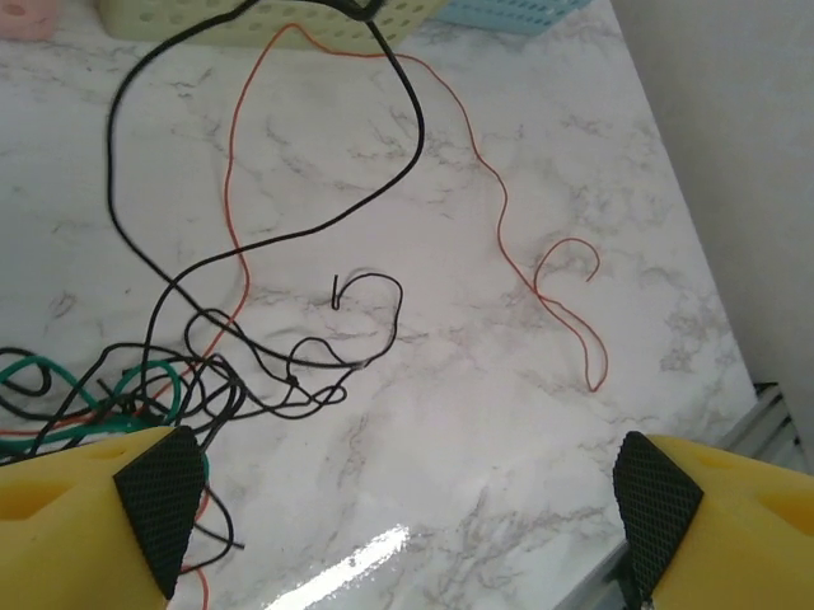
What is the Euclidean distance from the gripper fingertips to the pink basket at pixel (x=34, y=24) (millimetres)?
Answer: roughly 271 millimetres
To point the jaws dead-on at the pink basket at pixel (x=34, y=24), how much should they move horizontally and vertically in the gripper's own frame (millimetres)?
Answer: left: 177 millimetres and up: 74 millimetres
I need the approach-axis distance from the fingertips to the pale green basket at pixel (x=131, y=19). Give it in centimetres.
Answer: roughly 21.5 centimetres
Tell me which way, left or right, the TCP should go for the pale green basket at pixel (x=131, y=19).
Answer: left
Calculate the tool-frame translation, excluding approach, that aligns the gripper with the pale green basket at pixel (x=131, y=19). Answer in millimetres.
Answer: left: 143 millimetres and up: 77 millimetres
